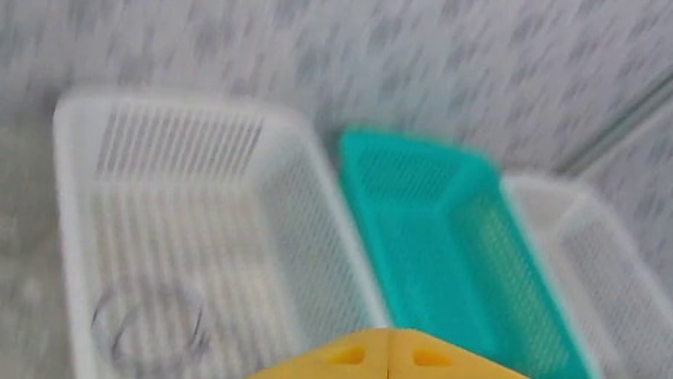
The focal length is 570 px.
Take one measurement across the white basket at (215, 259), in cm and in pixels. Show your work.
Real size ~ 26.6 cm
Edges: (67, 293), (366, 260)
Apparent size = sqrt((366 - 67)**2 + (293 - 260)**2) = 301 px
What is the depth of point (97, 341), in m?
0.48
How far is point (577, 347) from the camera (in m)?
0.66
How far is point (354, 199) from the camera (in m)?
0.63
